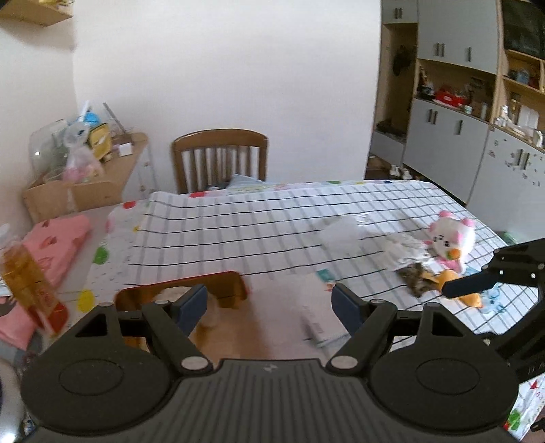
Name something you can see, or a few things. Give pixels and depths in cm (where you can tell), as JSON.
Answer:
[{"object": "orange drink bottle", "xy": [26, 283]}, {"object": "wooden chair", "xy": [220, 153], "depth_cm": 120.5}, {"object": "checked tablecloth", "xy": [255, 222], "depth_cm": 55.0}]

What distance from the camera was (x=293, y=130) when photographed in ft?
4.276

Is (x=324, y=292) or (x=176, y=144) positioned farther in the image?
(x=176, y=144)

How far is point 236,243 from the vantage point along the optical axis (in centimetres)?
49.2

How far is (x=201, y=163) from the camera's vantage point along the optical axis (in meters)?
1.208

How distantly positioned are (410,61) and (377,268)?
318.3 centimetres

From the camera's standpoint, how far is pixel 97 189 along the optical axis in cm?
57.8

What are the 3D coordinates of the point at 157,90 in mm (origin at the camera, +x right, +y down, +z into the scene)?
(-527, -639, 983)

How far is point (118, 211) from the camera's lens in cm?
55.7

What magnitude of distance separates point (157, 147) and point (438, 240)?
3.995ft

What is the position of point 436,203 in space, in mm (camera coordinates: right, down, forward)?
(505, -71, 655)

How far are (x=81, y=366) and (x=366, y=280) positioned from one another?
42.9 centimetres

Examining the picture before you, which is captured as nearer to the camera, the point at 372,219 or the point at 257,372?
the point at 257,372

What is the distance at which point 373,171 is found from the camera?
9.049ft

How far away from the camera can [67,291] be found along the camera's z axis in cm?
35.1

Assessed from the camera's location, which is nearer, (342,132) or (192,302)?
(192,302)

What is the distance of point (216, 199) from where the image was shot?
2.042 ft

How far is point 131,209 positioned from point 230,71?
84.5 cm
